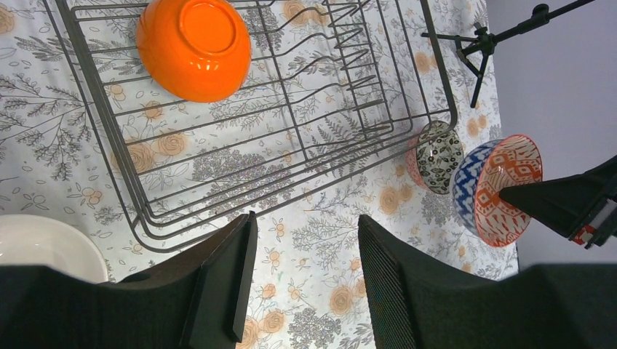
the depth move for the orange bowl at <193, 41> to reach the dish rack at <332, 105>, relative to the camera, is farther
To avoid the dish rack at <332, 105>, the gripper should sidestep left.
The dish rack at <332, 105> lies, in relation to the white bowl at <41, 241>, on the right side of it in the image.
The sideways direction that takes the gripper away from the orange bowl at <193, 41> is right.
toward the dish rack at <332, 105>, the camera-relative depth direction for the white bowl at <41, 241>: farther
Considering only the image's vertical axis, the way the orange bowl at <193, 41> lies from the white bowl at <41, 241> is up.
